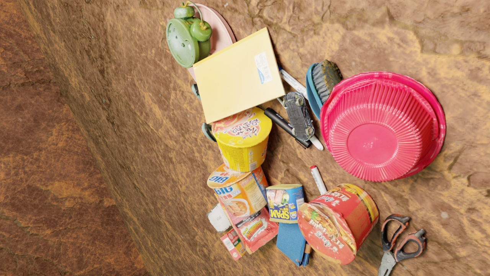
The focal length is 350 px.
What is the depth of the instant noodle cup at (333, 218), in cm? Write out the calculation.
Endpoints: (359, 187), (318, 253)
Actual size ≈ 15.7 cm
Size in pixels = √((359 - 318)² + (253 - 187)²) = 78 px
Distance = focal length · actual size / size in pixels = 350 · 15.7 / 78 = 70.4 cm
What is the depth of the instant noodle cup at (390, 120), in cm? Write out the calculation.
Endpoints: (320, 126), (446, 126)
Actual size ≈ 19.6 cm
Size in pixels = 446 - 320 = 126 px
Distance = focal length · actual size / size in pixels = 350 · 19.6 / 126 = 54.4 cm
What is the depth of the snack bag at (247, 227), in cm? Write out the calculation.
Endpoints: (223, 206), (251, 253)
Actual size ≈ 16.0 cm
Size in pixels = √((251 - 223)² + (253 - 206)²) = 55 px
Distance = focal length · actual size / size in pixels = 350 · 16.0 / 55 = 101.8 cm
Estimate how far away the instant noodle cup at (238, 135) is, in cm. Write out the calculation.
Endpoints: (217, 145), (272, 124)
Actual size ≈ 13.9 cm
Size in pixels = √((272 - 217)² + (145 - 124)²) = 59 px
Distance = focal length · actual size / size in pixels = 350 · 13.9 / 59 = 82.5 cm
